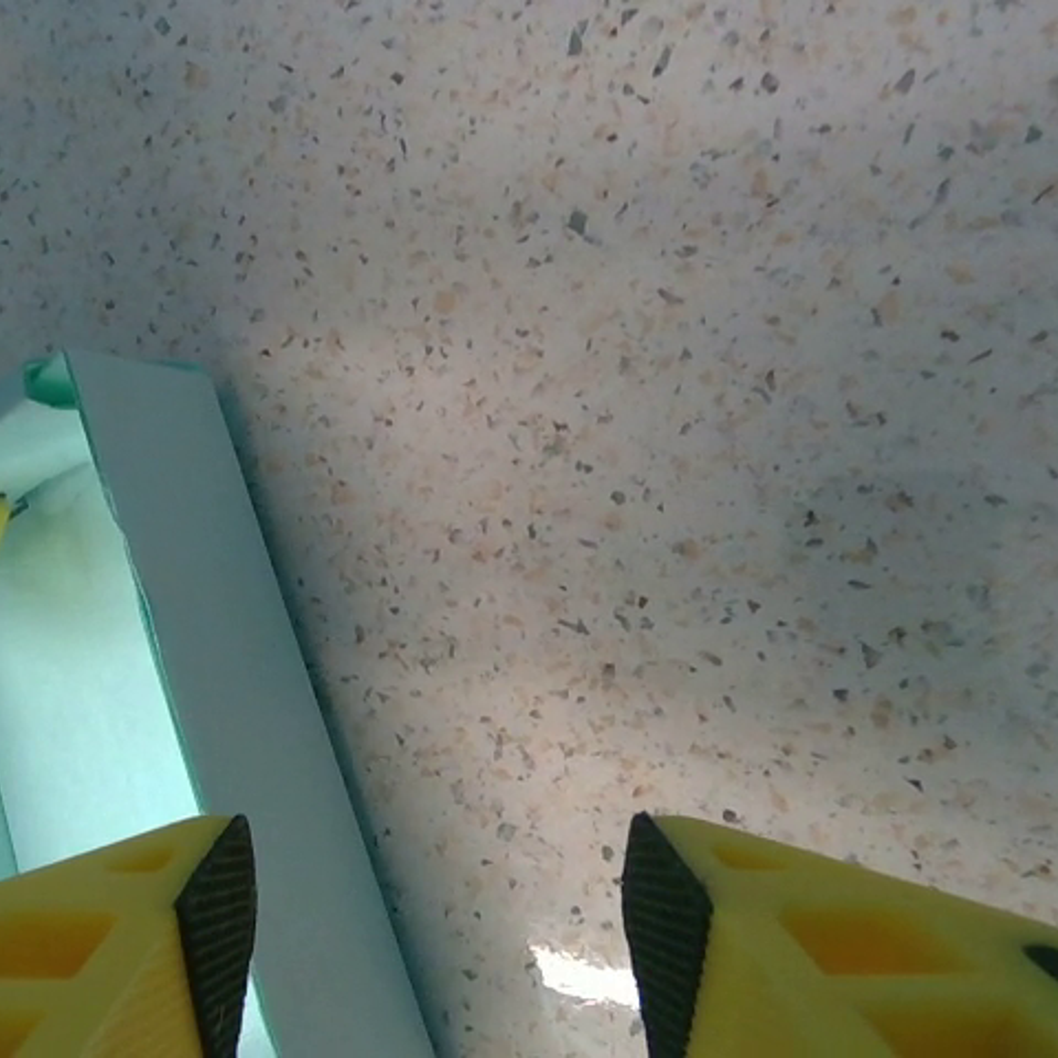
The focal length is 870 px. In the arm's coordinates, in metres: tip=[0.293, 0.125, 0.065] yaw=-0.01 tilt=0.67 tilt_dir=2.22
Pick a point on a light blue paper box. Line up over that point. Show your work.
Light blue paper box: pixel (117, 695)
Spot straight below the gripper: (587, 760)
Gap right in the image ≈ -0.105 m
Gap up in the image ≈ 0.006 m
Image right, in the arm's axes = (cos(yaw), sin(yaw)) = (cos(-0.01), sin(-0.01)) = (1.000, -0.010)
Image up, in the arm's axes = (-sin(yaw), cos(yaw)) = (0.010, 1.000)
Move = gap right × image right + gap up × image up = -0.105 × (1.000, -0.010) + 0.006 × (0.010, 1.000) = (-0.105, 0.007) m
Goal = tip + move = (0.293, 0.125) + (-0.105, 0.007) = (0.188, 0.132) m
Length of the move = √((-0.105)² + 0.007²) = 0.105 m
Lined up before the move (within 0.02 m)? 0.105 ≥ 0.02, so no
